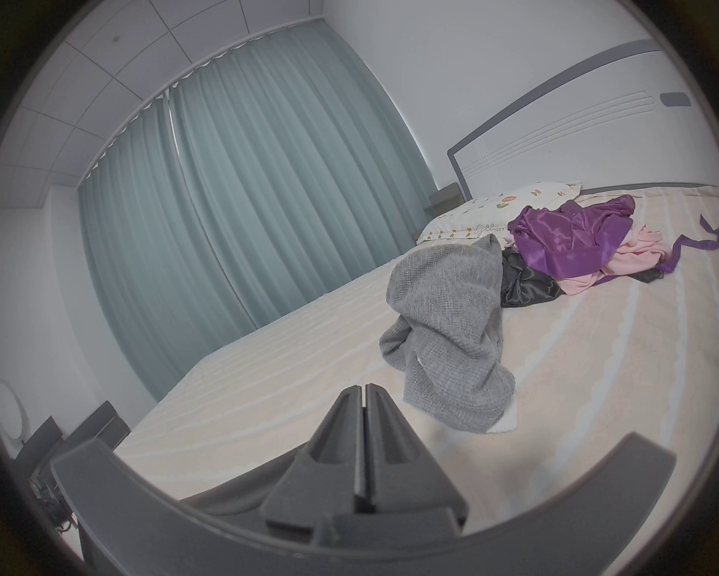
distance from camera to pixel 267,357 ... 0.51 meters
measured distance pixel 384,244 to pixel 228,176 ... 1.24 meters
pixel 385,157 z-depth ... 1.27 meters
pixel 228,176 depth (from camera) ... 1.10 meters
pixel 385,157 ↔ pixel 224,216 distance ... 1.24 meters
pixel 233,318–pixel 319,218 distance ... 0.96 meters
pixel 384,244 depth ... 1.38 meters
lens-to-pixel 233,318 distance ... 1.27 meters
